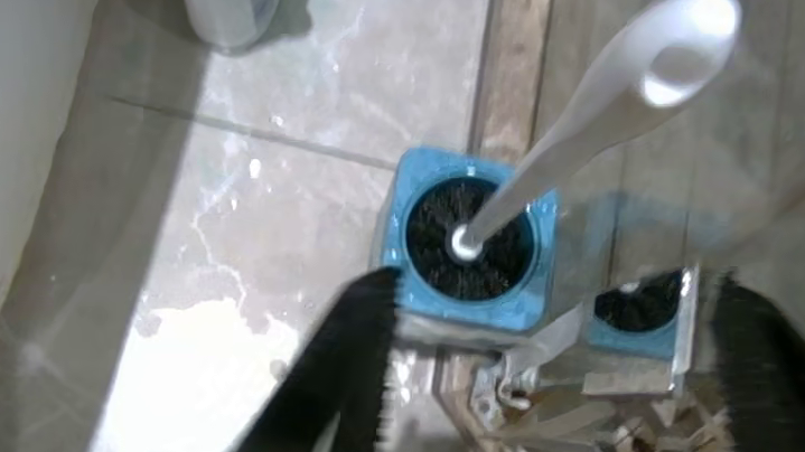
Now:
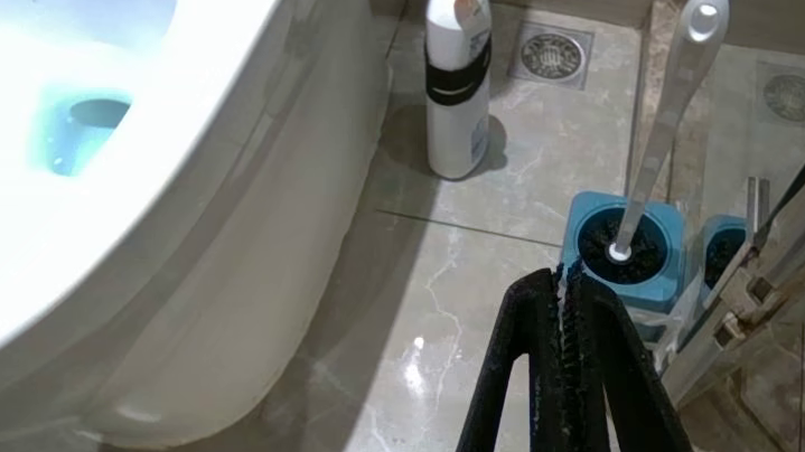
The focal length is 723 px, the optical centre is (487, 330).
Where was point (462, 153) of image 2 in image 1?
[239, 19]
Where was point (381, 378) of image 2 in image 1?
[128, 365]
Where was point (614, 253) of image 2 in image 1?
[458, 246]
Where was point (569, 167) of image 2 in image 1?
[401, 40]
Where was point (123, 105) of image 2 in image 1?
out of view
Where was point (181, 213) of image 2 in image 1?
out of view
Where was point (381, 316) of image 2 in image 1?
[123, 271]
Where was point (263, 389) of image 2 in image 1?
out of view
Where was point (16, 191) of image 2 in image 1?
out of view
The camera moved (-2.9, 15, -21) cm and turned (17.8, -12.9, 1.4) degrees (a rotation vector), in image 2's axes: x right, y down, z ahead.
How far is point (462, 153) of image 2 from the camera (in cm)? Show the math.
Match in image 1: (239, 19)
Lens distortion: small
With the camera's turn undone = (239, 19) rotated by (-17.8, 12.9, -1.4) degrees = (419, 273)
Parallax in y = 273 - 153 = 120 px
Pixels from centre = 273 - 330 = -57 px
Depth = (focal length · move down - pixels from centre · move ahead) / parallax = (723 · 15 - (-57) · (-21)) / 120 = (10845 - 1197) / 120 = 9648 / 120 = 80.4 cm
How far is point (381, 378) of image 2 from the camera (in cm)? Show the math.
Match in image 1: (128, 365)
Lens distortion: small
With the camera's turn undone = (128, 365) rotated by (-17.8, 12.9, -1.4) degrees = (302, 596)
Parallax in y = 596 - 378 = 218 px
Pixels from centre = 596 - 330 = 266 px
Depth = (focal length · move down - pixels from centre · move ahead) / parallax = (723 · 15 - 266 · (-21)) / 218 = (10845 - (-5586)) / 218 = 16431 / 218 = 75.4 cm
